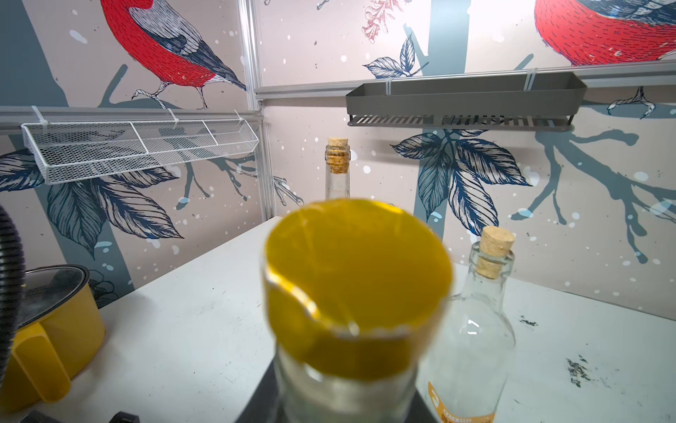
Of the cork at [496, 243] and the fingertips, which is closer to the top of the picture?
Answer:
The cork at [496, 243] is nearer the top of the picture than the fingertips.
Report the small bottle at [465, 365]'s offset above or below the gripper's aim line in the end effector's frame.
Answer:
Move the gripper 117 millimeters down.
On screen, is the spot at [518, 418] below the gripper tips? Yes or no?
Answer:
Yes.
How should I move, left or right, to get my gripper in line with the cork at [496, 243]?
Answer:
From what I can see, right.
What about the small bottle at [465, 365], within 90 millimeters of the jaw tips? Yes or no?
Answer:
no
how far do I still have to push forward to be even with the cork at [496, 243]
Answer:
Something like 89 millimeters.
